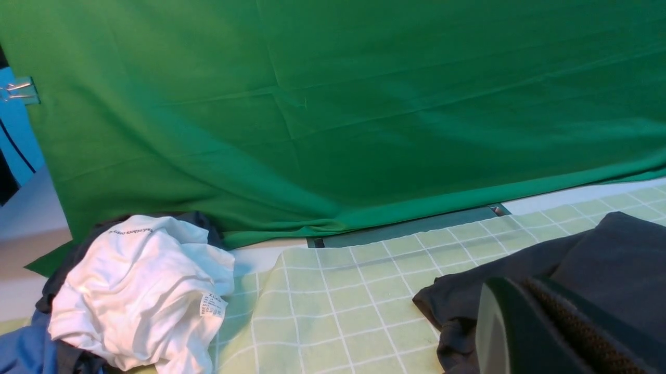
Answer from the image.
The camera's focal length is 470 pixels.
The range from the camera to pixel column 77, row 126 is 59.4 centimeters.
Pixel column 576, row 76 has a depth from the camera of 67.4 centimeters.
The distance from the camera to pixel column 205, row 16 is 56.1 centimeters.
